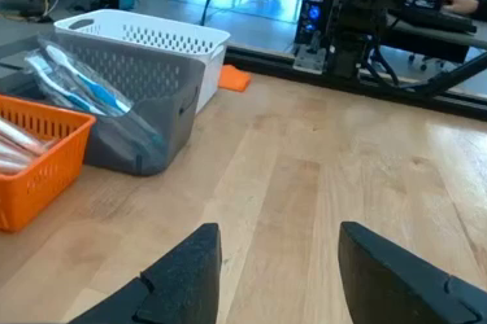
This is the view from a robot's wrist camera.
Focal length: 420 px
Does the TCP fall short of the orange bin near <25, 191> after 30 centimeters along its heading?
nope

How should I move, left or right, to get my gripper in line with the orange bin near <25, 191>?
left

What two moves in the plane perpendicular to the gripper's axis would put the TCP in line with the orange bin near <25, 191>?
left 15.9 centimeters, down 6.2 centimeters

